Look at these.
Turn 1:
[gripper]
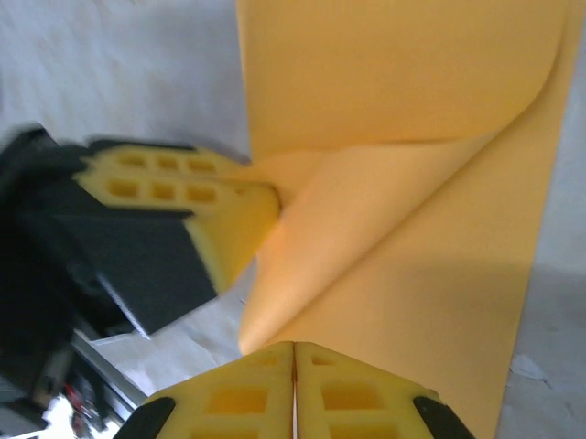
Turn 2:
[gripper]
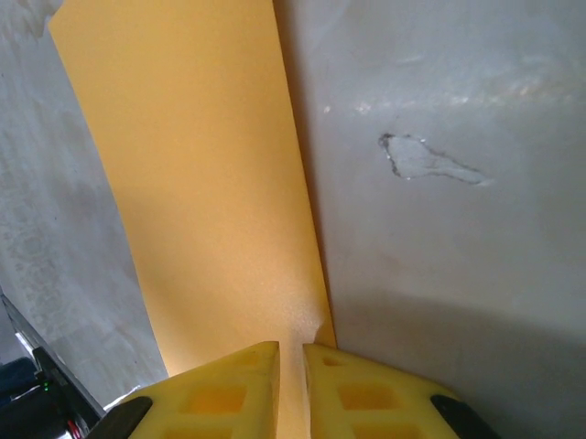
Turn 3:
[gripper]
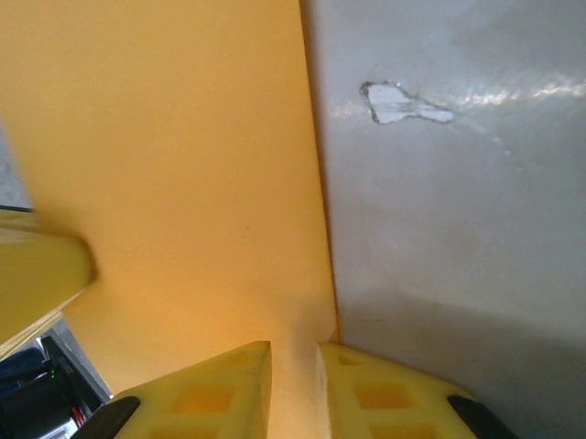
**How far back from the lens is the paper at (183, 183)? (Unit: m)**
~0.10 metres

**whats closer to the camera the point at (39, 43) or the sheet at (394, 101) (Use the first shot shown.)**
The sheet at (394, 101)

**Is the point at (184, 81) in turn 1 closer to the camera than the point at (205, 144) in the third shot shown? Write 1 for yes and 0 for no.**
0

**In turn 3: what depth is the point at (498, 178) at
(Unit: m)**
~0.05 metres

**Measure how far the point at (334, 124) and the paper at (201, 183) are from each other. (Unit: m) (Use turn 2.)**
~0.05 metres

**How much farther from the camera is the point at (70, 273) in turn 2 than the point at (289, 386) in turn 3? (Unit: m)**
0.13 metres

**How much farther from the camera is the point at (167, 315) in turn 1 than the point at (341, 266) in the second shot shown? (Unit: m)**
0.05 metres

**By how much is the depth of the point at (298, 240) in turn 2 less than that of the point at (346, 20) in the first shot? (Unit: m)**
0.03 metres

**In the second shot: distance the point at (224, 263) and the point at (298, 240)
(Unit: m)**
~0.03 metres

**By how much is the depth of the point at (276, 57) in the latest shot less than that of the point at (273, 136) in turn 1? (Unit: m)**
0.06 metres

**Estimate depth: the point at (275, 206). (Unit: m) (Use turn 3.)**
~0.08 metres

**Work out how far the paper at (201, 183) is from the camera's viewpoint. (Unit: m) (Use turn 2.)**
~0.10 metres

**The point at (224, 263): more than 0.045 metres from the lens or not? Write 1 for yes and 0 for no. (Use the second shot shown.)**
1

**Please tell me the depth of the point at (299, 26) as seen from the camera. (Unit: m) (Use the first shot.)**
~0.12 metres

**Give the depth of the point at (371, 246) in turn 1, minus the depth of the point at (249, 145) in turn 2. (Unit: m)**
0.03 metres

